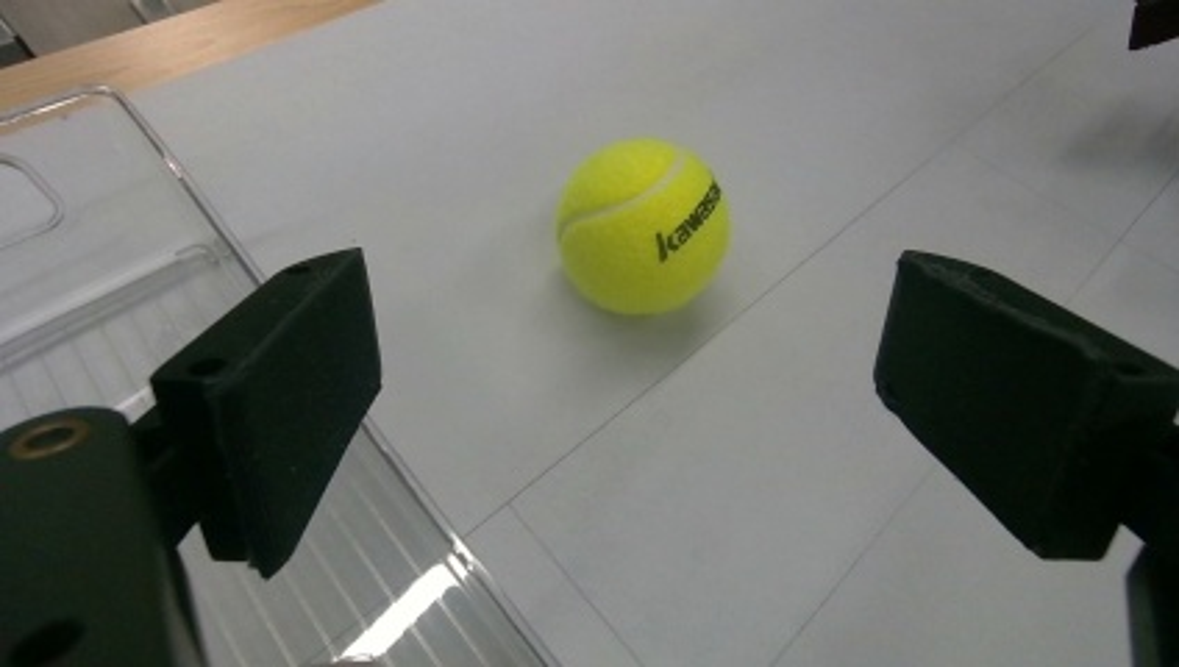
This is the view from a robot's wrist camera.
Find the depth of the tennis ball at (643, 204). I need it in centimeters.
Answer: 20.4 centimeters.
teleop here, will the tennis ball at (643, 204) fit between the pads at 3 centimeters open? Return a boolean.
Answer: False
